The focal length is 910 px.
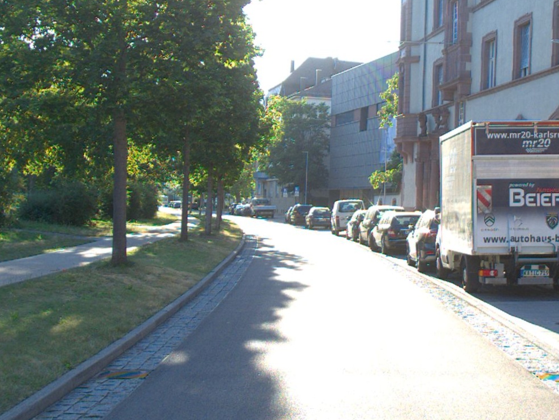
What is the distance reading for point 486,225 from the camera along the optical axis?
1617 cm

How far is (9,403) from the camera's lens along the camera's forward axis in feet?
23.1

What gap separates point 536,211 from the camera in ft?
53.1

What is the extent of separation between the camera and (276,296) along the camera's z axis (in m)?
15.9

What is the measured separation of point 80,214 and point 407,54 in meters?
25.0

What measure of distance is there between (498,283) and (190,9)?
24.7ft

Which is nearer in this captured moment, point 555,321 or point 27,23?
point 555,321

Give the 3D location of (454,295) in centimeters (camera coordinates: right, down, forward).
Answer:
(331, 153, 1713)

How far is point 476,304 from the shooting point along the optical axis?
51.1ft

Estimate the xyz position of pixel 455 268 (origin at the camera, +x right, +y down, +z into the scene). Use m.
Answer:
(3.88, 1.21, 19.97)

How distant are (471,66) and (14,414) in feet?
131

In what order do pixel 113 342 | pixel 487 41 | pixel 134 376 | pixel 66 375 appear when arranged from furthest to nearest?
1. pixel 487 41
2. pixel 113 342
3. pixel 134 376
4. pixel 66 375

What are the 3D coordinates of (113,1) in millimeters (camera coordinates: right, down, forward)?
(-2992, -3588, 16688)

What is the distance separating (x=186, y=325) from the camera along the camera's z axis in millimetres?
12470

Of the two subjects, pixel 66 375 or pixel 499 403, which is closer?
pixel 499 403

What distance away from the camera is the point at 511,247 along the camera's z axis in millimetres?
16170

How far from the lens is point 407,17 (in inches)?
2137

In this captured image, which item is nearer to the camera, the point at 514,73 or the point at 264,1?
the point at 264,1

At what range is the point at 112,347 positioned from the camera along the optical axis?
10.0 meters

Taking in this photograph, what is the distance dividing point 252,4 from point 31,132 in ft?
89.7

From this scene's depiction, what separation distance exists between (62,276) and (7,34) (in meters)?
4.50

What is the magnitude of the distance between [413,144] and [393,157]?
15117mm

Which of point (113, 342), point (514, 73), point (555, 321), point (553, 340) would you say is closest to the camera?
point (113, 342)
